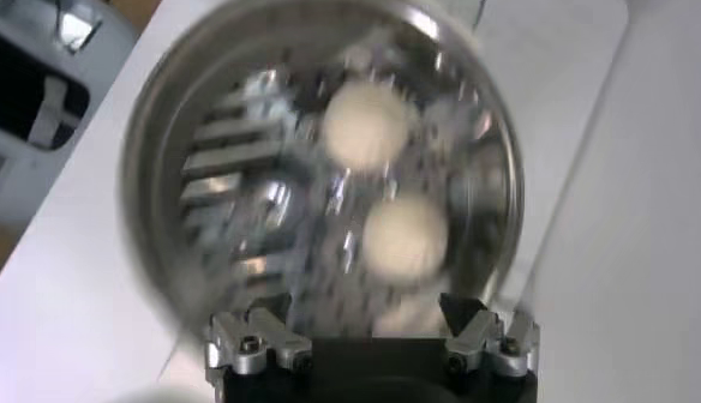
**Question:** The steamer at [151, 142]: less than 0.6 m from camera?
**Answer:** Yes

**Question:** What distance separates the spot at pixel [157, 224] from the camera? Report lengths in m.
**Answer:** About 0.297 m

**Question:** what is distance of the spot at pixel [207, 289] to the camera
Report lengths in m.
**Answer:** About 0.316 m

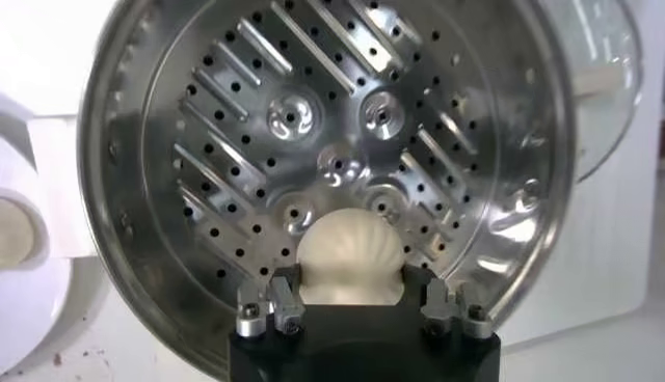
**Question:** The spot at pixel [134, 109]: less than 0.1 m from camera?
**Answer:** No

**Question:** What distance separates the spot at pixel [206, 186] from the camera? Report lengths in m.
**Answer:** About 0.249 m

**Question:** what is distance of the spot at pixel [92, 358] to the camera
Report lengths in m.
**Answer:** About 0.401 m

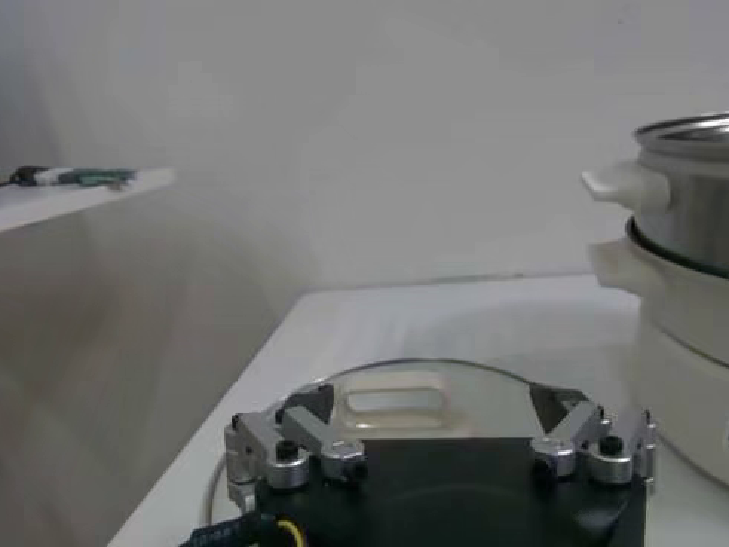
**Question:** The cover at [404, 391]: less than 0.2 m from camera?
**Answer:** No

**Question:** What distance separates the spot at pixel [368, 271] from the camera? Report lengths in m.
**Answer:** About 0.738 m

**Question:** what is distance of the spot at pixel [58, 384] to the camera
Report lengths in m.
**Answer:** About 0.912 m

